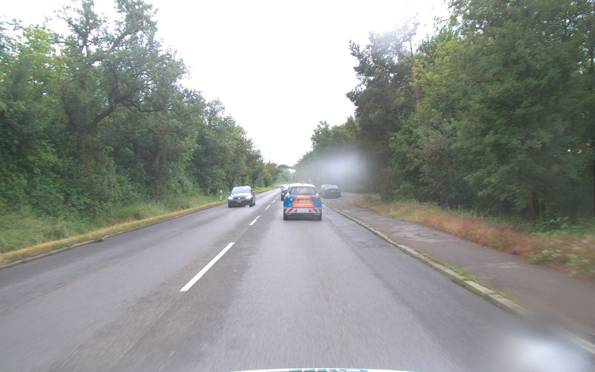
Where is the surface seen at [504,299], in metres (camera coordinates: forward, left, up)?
(6.61, -2.67, -1.47)

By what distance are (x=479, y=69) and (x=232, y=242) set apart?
917 centimetres

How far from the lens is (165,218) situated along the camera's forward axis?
937 inches

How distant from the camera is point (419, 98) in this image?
32932 millimetres

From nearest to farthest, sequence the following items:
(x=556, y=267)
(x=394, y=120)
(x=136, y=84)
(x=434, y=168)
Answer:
(x=556, y=267) → (x=434, y=168) → (x=136, y=84) → (x=394, y=120)

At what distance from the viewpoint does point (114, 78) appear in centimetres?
2141

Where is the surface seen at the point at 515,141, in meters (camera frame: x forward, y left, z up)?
(12.98, -5.53, 1.02)

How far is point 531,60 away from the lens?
13494 millimetres

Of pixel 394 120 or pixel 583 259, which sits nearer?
pixel 583 259

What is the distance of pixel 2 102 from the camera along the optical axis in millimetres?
17933

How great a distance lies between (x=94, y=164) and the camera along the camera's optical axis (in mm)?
23196

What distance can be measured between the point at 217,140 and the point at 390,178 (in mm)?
25847

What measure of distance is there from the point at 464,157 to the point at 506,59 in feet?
25.4

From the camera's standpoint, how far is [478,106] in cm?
1382

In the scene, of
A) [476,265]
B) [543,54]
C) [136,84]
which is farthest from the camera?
[136,84]

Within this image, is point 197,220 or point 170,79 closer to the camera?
point 170,79

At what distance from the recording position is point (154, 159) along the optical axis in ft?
115

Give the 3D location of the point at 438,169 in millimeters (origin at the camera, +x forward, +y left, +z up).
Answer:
(20711, -5649, 520)

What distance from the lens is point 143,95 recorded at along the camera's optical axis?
24417 millimetres

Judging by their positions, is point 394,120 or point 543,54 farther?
point 394,120

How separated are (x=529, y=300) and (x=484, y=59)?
407 inches

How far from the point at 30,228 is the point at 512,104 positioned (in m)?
15.2

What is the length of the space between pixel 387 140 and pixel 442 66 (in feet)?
39.5
